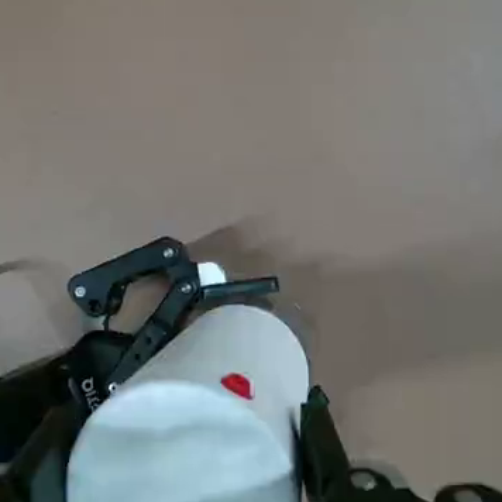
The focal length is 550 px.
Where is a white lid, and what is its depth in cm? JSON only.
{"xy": [193, 432], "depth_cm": 12.4}
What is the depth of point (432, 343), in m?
0.294
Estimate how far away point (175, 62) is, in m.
0.319
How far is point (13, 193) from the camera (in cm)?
33.9
